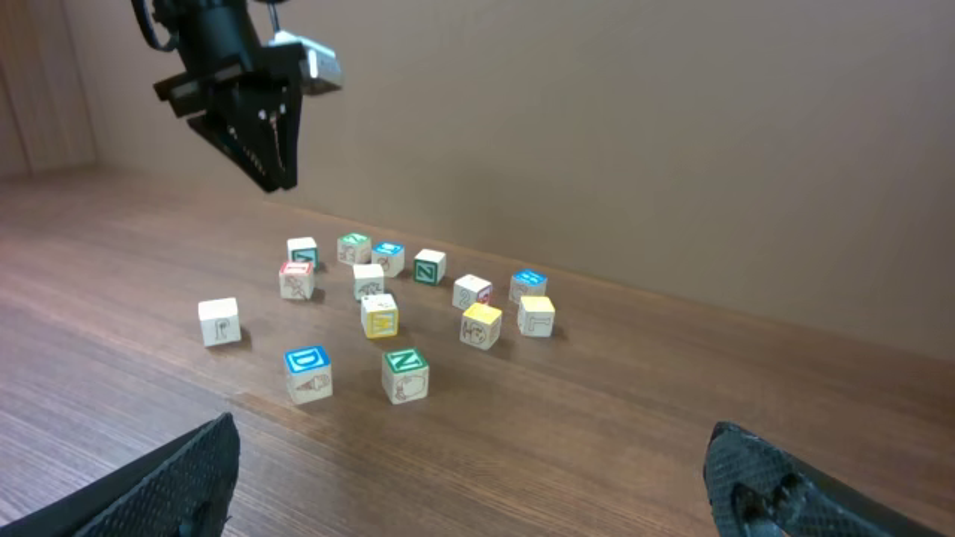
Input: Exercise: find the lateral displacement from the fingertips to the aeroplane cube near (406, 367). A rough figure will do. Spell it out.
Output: five centimetres to the left
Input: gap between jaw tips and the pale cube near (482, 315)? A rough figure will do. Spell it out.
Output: thirty-six centimetres
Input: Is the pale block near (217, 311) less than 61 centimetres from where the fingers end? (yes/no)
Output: yes
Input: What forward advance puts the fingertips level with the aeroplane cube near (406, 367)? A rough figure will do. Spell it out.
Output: twenty-three centimetres
